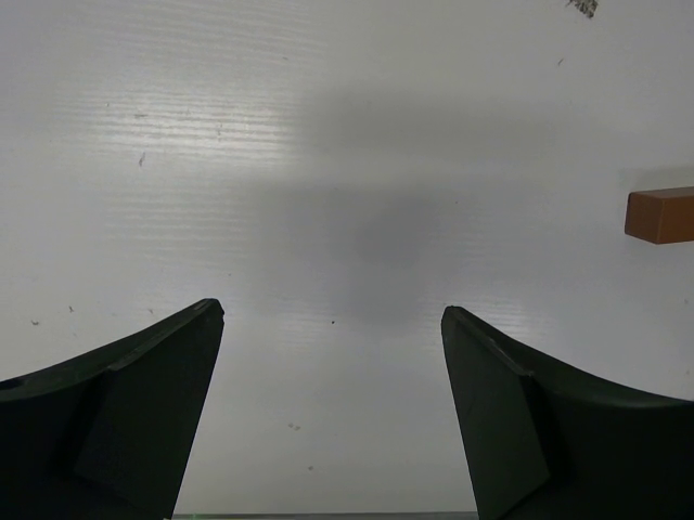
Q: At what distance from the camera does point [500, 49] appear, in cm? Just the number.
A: 25.3
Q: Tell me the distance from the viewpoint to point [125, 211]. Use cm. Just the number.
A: 26.3
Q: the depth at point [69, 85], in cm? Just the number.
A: 24.1
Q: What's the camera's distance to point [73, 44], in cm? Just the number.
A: 23.6
